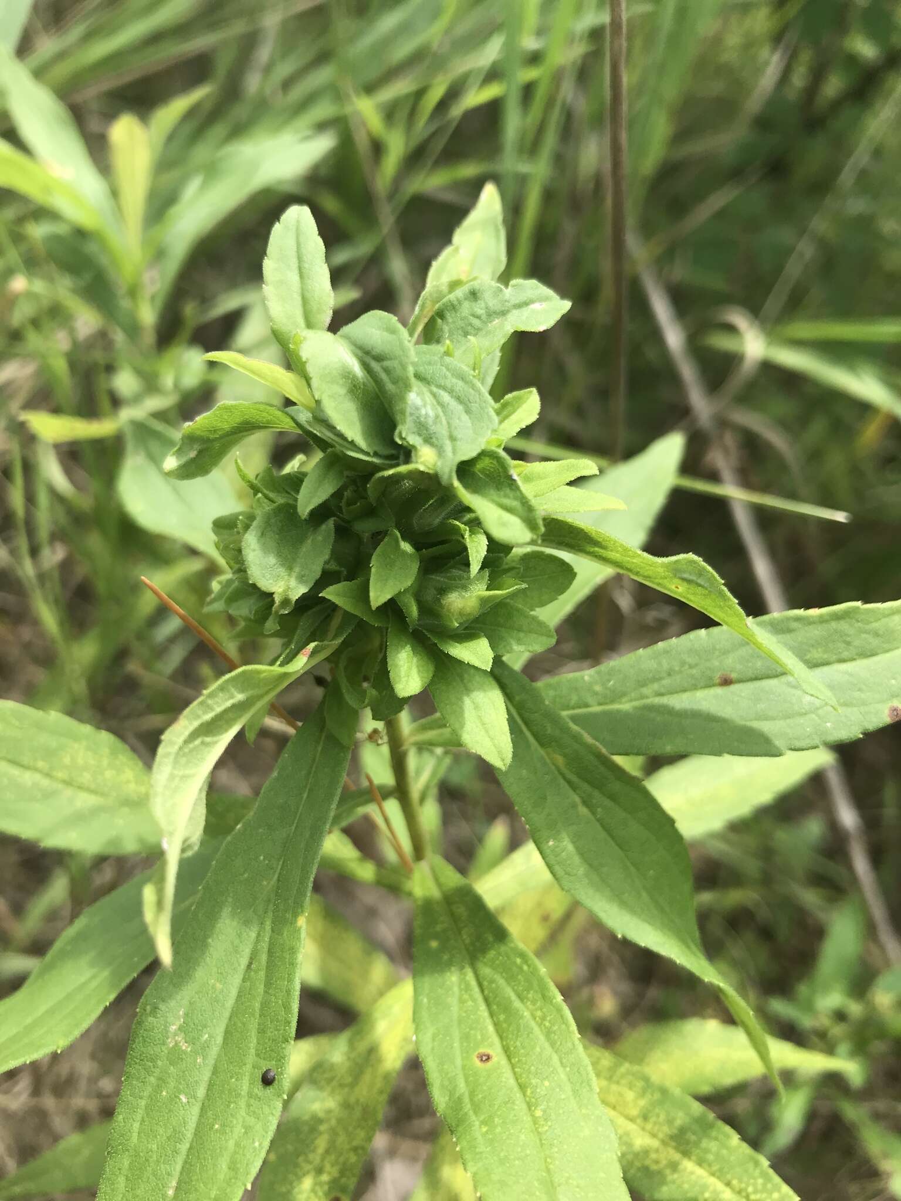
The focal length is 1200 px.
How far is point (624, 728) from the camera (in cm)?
20.5
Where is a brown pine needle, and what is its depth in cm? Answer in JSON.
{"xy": [389, 827], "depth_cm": 22.8}
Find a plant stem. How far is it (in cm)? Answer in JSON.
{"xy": [406, 787], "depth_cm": 22.4}
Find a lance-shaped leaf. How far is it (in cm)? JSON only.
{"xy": [606, 838], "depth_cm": 19.4}
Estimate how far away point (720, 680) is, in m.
0.20
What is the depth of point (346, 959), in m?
0.26
